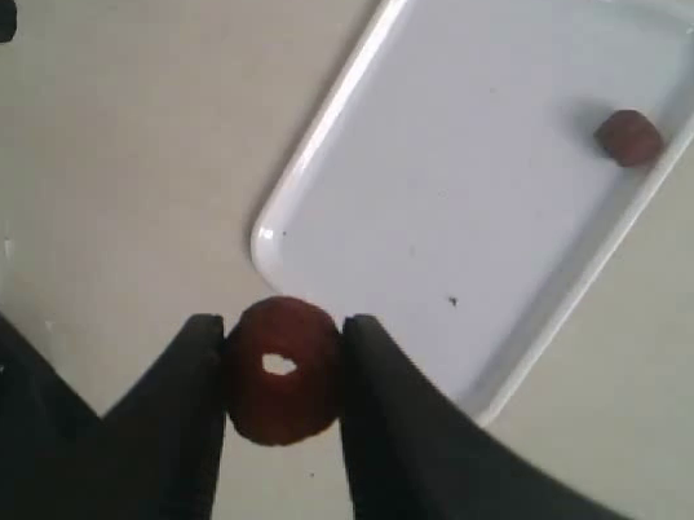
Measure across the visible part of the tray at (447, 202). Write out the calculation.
Physical size ≈ 19.5 cm
Opposite edges: (349, 62), (621, 238)
Apparent size = √((621 - 349)² + (238 - 62)²) = 324 px
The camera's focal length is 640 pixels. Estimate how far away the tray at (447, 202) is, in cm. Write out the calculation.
Depth = focal length × physical size / apparent size = 640 × 19.5 / 324 = 38.5 cm
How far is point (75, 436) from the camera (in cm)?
54.6
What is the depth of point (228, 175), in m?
0.49
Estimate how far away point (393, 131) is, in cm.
41.2
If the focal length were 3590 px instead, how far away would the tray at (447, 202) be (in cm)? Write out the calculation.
Depth = focal length × physical size / apparent size = 3590 × 19.5 / 324 = 216.1 cm
